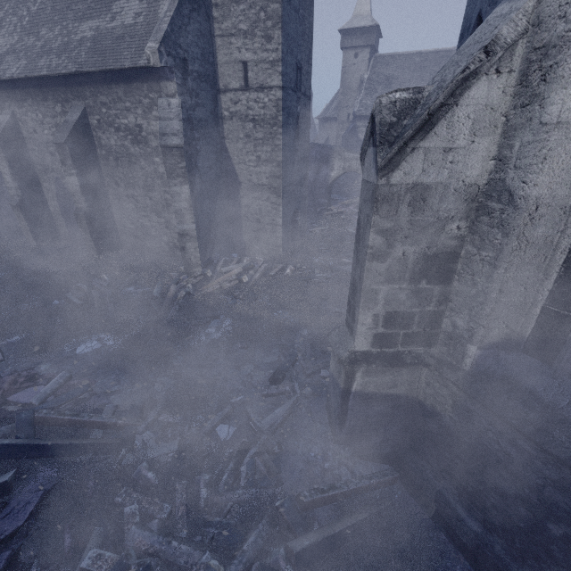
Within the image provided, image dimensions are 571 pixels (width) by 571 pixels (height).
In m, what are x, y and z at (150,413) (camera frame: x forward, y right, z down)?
(5.64, -2.67, 2.53)

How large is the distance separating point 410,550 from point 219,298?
24.6 ft

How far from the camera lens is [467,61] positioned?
8.23 ft

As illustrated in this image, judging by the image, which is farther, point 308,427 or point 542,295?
point 308,427

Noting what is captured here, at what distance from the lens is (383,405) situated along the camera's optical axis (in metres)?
4.38

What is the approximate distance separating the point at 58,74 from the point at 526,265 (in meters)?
14.1

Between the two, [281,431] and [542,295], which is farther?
[281,431]

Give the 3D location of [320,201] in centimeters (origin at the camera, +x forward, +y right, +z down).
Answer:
(2000, 247, -591)

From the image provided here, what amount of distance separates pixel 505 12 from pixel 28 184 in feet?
56.4

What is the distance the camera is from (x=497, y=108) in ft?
8.61

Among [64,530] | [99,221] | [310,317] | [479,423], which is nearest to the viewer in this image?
[479,423]

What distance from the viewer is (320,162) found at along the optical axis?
1891cm

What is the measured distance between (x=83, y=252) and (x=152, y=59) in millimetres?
8929

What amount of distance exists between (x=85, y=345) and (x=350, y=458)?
7.12 meters

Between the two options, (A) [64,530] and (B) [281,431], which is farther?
(B) [281,431]

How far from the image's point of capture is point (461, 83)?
8.27 feet

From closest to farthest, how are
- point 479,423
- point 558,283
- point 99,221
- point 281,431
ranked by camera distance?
point 558,283
point 479,423
point 281,431
point 99,221

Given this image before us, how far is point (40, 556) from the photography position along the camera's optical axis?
366 centimetres

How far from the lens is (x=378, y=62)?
107 ft

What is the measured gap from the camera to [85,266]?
452 inches

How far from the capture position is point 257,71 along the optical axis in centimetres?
998

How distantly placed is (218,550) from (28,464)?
11.5 feet

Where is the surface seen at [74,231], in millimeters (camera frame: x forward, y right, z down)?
(13875, -10254, -2623)
